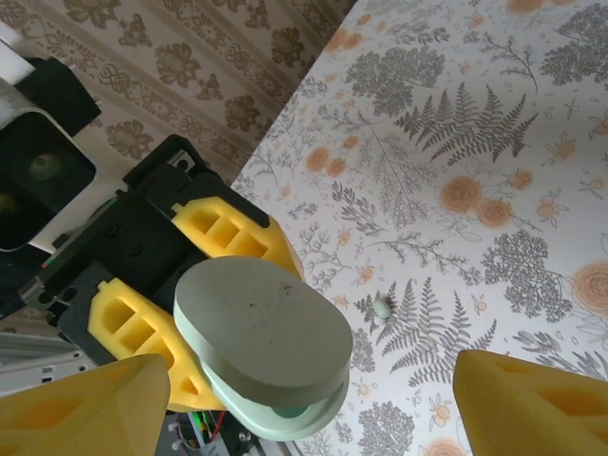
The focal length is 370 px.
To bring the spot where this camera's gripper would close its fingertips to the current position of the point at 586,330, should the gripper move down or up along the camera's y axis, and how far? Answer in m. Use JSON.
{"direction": "down", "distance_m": 0.044}

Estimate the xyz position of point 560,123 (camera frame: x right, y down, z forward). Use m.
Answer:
(0.239, -0.097, 0.345)

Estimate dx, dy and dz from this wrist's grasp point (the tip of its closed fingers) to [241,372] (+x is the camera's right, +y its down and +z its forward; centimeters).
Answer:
(-1.8, 0.2, 0.2)

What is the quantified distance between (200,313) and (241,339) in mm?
14

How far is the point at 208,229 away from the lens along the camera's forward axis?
153 mm

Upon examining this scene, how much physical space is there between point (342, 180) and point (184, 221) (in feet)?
1.185

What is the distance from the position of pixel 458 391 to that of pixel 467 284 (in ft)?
0.925

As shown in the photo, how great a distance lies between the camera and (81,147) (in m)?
0.128

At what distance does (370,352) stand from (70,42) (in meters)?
0.549

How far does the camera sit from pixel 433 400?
1.095 feet

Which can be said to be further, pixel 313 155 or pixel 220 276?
pixel 313 155

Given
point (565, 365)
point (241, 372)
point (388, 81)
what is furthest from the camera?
point (388, 81)

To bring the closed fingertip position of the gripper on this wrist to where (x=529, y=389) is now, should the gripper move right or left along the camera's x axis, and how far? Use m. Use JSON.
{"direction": "right", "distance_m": 0.041}

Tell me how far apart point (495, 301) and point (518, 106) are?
201mm

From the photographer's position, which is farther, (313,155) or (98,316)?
(313,155)

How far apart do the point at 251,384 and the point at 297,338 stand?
0.018 m

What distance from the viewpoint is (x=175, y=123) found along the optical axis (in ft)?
2.032

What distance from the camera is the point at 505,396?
0.071 meters

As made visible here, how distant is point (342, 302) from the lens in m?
0.429

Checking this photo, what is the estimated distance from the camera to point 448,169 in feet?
1.317

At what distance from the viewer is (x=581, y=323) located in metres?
0.287

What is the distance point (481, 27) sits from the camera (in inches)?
17.19

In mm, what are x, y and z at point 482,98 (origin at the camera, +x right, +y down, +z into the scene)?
(193, -142, 405)

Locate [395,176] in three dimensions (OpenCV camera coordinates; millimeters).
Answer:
(106, -61, 441)

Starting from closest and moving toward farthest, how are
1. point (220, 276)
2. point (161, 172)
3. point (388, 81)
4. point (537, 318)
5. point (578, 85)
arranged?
point (220, 276) → point (161, 172) → point (537, 318) → point (578, 85) → point (388, 81)

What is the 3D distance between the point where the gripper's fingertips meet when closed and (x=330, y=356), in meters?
0.012

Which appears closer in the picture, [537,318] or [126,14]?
[537,318]
